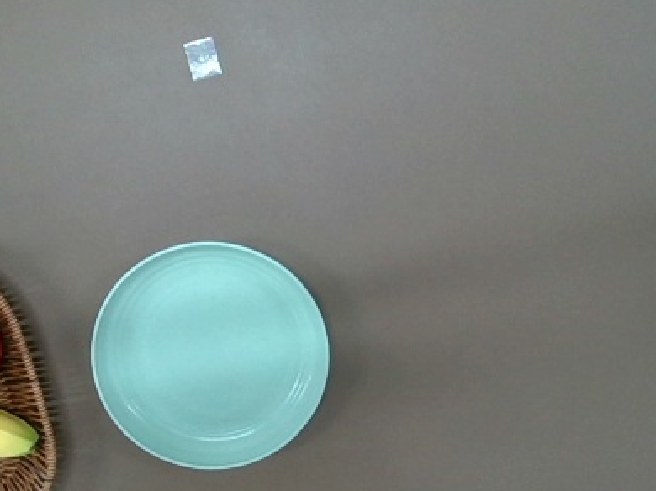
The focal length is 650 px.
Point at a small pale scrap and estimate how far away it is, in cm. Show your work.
Pixel: (202, 61)
Opposite edges: (197, 39), (207, 78)
Apparent size = √((207 - 197)² + (78 - 39)²) = 40 px
Physical size ≈ 3.1 cm
Depth = focal length × physical size / apparent size = 650 × 3.1 / 40 = 50.4 cm
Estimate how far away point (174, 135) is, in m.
0.532
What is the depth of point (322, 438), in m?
0.584
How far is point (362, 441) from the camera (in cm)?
58.5
